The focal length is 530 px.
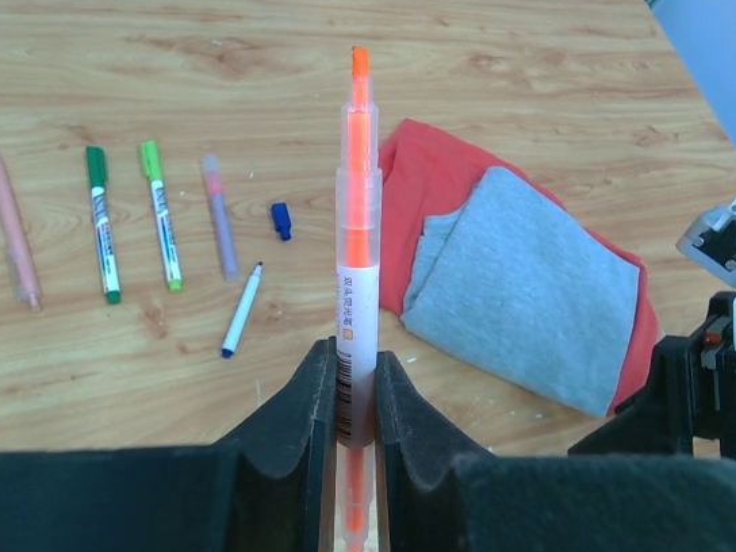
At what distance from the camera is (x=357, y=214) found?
0.373 feet

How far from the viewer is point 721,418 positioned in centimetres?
27.8

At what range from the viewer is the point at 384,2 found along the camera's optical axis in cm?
64.6

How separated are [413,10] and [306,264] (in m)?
0.387

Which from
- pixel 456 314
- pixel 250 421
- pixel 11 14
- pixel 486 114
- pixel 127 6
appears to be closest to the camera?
pixel 250 421

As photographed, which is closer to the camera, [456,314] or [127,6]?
[456,314]

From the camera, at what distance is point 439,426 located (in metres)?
0.090

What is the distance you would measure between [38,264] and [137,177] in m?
0.106

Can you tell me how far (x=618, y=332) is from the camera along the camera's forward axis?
488 mm

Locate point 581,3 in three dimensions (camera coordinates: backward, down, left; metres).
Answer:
(-0.782, -0.399, -0.312)

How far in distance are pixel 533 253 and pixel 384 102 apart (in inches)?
9.01

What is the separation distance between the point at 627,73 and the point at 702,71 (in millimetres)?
182

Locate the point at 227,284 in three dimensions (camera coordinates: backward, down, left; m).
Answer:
(-0.429, 0.007, 0.114)

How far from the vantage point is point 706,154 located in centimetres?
71.5

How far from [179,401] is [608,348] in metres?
0.370

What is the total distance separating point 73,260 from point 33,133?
0.124m

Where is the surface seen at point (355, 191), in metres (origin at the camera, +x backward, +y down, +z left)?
(-0.112, -0.018, 0.003)

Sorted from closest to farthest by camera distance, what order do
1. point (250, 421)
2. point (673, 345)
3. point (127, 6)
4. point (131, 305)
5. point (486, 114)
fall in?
point (250, 421) < point (673, 345) < point (131, 305) < point (127, 6) < point (486, 114)

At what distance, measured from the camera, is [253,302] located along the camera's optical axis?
0.429 m

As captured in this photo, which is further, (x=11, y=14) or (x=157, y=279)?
(x=11, y=14)

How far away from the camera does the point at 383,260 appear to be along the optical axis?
0.452 metres

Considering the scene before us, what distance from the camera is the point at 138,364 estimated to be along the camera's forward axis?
38.2 cm

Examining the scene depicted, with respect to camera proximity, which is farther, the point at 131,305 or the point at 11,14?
the point at 11,14
